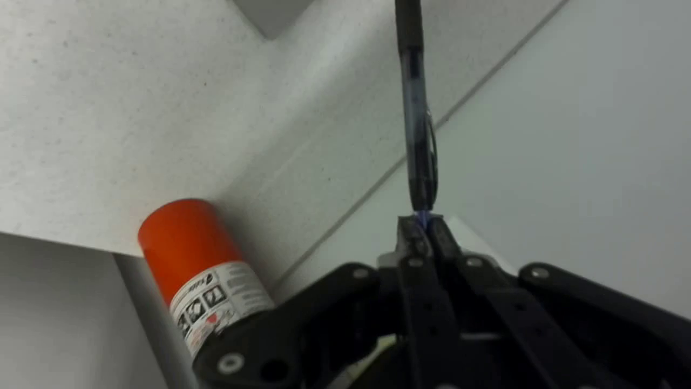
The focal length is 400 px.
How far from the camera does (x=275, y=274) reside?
42.2 centimetres

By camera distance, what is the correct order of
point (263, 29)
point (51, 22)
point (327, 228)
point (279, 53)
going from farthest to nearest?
point (327, 228) > point (279, 53) > point (263, 29) > point (51, 22)

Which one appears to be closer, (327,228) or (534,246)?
(534,246)

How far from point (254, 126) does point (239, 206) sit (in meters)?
0.103

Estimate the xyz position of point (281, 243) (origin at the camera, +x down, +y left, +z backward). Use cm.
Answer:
(5.1, 7.1, -42.5)

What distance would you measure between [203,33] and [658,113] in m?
0.383

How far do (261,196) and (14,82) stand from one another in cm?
23.5

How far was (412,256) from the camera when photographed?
133 millimetres

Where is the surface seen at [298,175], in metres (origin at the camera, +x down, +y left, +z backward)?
(-0.022, 0.054, -0.433)

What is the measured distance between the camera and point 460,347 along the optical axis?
0.278 feet

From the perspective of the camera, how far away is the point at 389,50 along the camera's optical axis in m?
0.427

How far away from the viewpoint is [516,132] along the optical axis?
1.224ft

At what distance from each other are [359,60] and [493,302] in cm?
35.6

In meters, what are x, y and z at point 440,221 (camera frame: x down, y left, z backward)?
(0.010, -0.038, -0.163)

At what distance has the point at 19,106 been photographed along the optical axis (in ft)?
0.858

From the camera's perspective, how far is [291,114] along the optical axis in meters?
0.410

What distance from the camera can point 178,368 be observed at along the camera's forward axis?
0.451 m

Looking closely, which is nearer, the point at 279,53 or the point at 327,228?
the point at 279,53

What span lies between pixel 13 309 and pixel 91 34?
274 mm

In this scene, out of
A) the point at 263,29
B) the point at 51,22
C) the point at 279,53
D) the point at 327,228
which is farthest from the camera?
the point at 327,228

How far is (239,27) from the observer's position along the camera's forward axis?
12.36 inches

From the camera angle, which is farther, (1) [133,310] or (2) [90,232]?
(1) [133,310]
